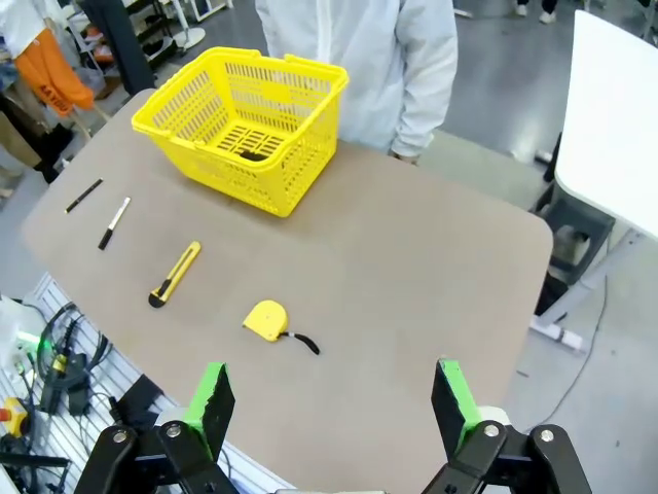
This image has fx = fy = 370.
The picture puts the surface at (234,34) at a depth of 2.74m.
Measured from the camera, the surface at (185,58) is 2.64m away.
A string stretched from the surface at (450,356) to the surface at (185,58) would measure 3.09m.
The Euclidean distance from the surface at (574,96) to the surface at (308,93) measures 0.73m.
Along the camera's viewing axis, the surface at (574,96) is 0.80m out.
